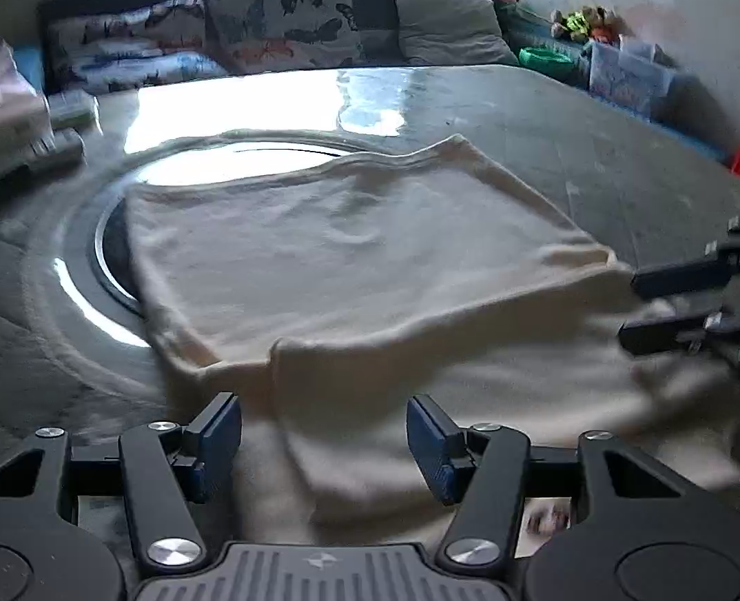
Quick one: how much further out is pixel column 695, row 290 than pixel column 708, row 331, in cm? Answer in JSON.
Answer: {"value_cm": 4.9}
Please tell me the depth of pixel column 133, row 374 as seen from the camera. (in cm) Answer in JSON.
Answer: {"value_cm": 20.9}
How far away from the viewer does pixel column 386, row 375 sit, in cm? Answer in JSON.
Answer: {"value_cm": 20.4}
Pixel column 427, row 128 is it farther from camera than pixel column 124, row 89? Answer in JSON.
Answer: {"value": false}
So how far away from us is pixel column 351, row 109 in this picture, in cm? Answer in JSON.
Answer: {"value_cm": 51.7}
